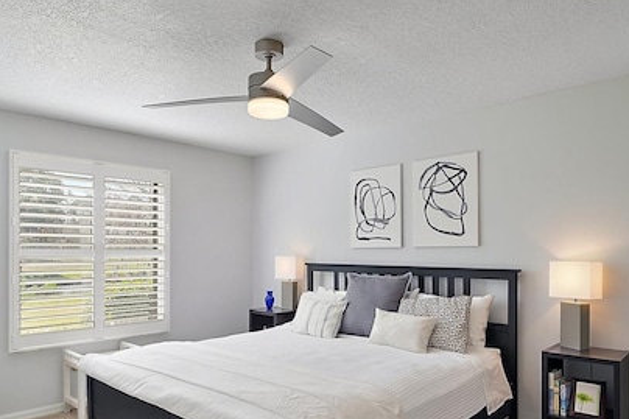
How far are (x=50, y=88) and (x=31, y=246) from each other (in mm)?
1466

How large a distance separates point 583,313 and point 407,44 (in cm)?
214

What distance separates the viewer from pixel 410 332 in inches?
135

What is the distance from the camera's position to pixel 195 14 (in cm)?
248

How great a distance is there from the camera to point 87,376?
3.24m

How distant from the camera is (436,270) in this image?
13.2ft

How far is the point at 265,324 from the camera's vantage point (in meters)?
5.15

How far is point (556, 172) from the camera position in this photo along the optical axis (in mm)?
3509

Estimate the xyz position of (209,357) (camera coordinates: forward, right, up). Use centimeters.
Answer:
(312, -74, -105)

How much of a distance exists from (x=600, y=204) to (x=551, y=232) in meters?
0.38

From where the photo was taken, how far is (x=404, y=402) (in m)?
2.42

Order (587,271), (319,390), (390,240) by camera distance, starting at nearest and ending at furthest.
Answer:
(319,390) < (587,271) < (390,240)

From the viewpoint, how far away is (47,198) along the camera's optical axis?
4.22 meters

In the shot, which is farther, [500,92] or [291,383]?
[500,92]

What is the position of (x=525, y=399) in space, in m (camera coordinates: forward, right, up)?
(3.45, 1.68, -1.51)

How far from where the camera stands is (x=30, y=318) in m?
4.05

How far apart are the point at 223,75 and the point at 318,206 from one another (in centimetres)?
222

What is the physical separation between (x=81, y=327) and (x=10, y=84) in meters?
2.23

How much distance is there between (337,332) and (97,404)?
199cm

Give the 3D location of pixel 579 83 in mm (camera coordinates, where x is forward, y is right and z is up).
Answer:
(3405, 1947, 908)

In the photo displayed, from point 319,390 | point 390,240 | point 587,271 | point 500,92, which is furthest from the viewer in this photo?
point 390,240

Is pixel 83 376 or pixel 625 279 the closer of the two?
pixel 625 279

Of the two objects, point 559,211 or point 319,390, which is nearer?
point 319,390
